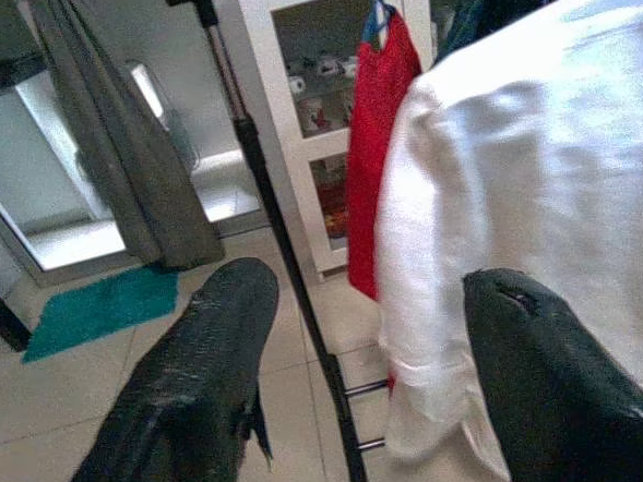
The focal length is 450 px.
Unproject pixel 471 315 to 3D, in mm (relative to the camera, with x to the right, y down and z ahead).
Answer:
(33, 17, 98)

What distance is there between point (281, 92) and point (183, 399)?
1.064 metres

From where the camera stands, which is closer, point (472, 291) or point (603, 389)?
point (603, 389)

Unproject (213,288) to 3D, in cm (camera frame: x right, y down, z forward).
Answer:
(-2.0, 0.9, 8.3)

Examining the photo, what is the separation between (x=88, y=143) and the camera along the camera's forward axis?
1.255m

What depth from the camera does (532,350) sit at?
71 mm

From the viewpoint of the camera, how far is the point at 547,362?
0.067 metres

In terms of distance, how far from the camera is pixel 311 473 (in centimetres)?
91.6

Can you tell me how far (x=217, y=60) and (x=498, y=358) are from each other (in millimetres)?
599

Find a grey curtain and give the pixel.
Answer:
(119, 159)

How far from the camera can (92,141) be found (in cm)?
124.8

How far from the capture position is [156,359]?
6.6 cm

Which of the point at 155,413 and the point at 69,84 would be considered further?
the point at 69,84

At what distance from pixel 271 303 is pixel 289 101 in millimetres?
1034

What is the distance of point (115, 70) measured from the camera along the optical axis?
1.189m

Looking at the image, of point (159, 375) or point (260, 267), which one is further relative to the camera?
point (260, 267)

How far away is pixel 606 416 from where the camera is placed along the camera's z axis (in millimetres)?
58

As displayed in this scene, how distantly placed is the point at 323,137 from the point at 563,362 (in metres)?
1.092
